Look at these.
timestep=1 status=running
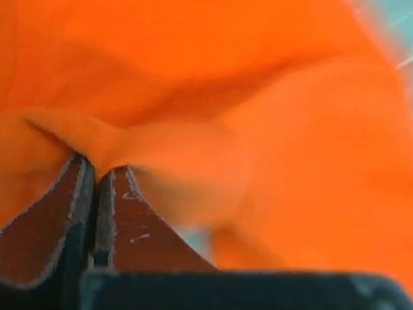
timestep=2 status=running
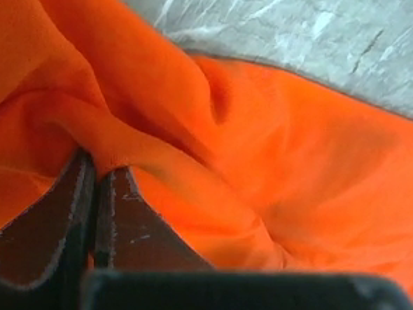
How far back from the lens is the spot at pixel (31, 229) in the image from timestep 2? 89 millimeters
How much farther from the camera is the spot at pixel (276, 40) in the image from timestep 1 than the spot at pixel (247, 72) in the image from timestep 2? 131 millimeters
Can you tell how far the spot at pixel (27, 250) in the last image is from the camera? 80 millimeters
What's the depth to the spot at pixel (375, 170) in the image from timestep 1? 357 millimeters
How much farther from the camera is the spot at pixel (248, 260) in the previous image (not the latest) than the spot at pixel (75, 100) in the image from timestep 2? 195 millimeters
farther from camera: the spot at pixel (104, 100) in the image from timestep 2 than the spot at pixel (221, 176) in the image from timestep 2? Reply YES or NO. NO
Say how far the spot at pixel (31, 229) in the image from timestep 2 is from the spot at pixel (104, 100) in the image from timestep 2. 73 millimeters
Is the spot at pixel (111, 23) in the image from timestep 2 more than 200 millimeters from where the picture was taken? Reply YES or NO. NO
